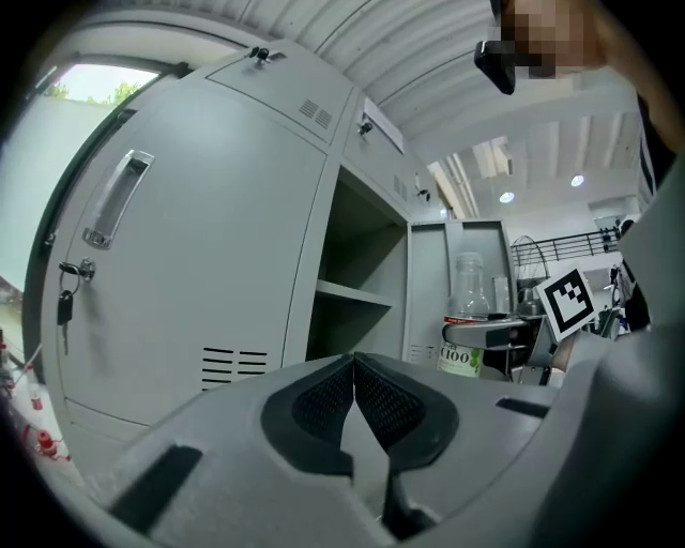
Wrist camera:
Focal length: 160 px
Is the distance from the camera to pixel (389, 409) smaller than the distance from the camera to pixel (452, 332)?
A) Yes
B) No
A) Yes
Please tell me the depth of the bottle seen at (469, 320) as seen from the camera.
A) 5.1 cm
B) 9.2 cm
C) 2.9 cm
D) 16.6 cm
D) 16.6 cm
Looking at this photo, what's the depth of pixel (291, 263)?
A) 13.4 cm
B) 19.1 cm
B) 19.1 cm
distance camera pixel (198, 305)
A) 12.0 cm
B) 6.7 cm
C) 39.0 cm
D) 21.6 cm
A) 12.0 cm
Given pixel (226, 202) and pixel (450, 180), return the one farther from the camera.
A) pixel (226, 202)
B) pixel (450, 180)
B) pixel (450, 180)
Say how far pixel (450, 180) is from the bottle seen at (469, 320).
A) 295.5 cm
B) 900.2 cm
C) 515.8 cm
C) 515.8 cm
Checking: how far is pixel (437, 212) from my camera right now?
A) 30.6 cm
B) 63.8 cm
B) 63.8 cm
